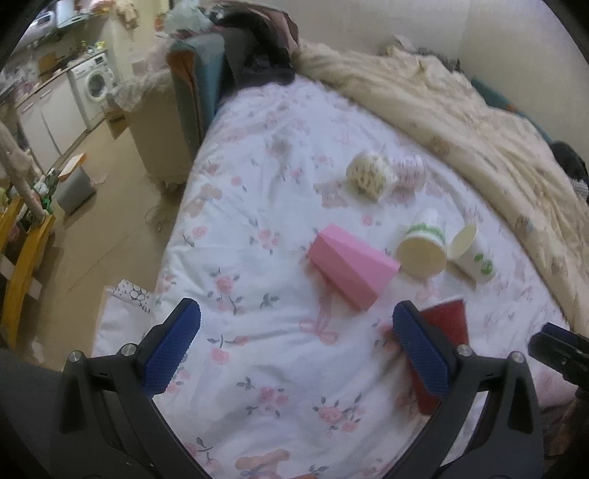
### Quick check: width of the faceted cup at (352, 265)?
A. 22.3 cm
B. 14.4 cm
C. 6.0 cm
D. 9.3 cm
C

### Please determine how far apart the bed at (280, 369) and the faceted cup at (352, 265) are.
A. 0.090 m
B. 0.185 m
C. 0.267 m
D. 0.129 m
D

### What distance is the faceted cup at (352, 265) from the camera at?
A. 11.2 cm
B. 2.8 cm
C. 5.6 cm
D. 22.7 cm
D

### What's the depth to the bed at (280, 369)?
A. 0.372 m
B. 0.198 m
B

